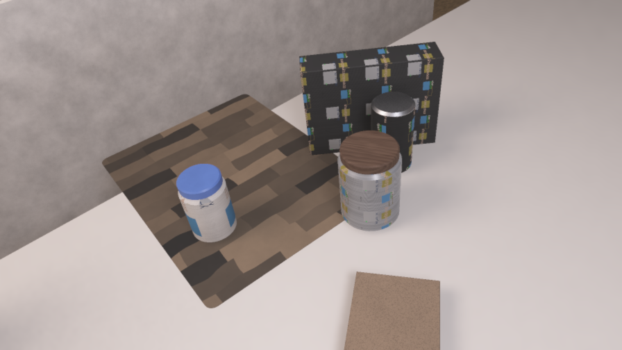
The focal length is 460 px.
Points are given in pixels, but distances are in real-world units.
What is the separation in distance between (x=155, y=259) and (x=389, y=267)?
33.4cm

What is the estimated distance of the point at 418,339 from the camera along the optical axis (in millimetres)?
508

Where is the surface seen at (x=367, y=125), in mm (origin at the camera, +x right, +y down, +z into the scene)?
(95, -83, 770)

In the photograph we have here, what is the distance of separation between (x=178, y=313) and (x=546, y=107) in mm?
725

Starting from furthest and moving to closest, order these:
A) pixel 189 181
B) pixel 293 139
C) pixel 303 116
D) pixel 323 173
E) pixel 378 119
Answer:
pixel 303 116 > pixel 293 139 > pixel 323 173 > pixel 378 119 > pixel 189 181

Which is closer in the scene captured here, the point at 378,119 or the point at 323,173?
the point at 378,119

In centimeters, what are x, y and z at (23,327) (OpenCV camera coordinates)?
(-37.5, 19.9, 60.0)

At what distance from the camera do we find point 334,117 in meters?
0.76

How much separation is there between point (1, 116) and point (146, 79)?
0.993 feet

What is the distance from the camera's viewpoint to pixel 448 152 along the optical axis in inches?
30.75

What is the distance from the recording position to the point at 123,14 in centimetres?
98.3

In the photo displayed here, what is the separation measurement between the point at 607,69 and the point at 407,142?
1.712 feet

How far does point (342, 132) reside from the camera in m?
0.78

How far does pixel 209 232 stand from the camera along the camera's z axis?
25.83 inches

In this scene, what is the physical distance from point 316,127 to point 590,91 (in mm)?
540

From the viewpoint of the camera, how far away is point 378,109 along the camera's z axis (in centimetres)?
68.2

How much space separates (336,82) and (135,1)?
21.55 inches

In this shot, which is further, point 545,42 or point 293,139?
point 545,42

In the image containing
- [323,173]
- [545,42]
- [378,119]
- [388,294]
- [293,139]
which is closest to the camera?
[388,294]

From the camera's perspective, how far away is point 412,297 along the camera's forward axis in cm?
54.8

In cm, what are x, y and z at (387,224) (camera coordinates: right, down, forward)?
(11.0, 7.1, 65.7)

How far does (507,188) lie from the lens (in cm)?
70.5
